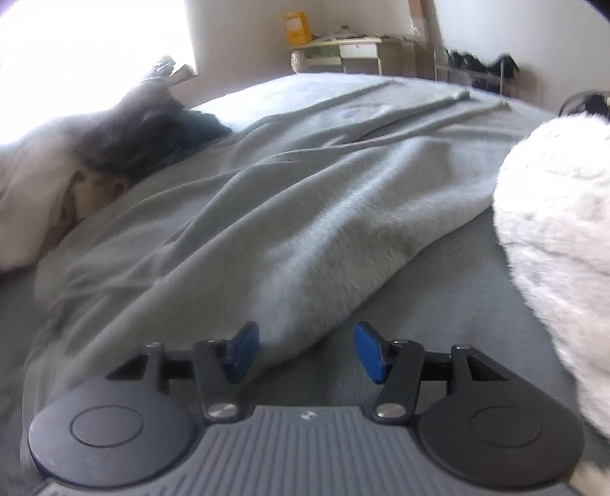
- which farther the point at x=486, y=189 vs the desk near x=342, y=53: desk near x=342, y=53
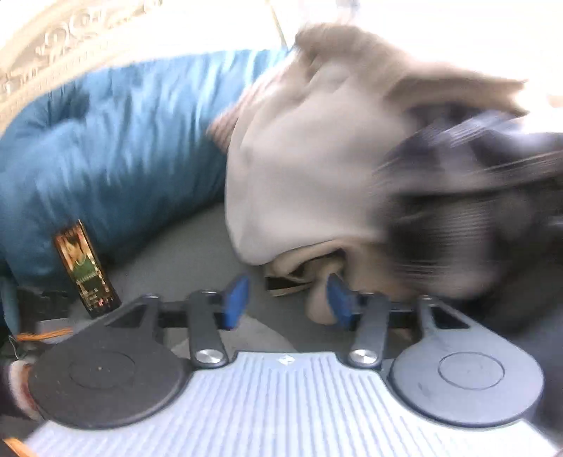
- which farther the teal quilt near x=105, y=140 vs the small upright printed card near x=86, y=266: teal quilt
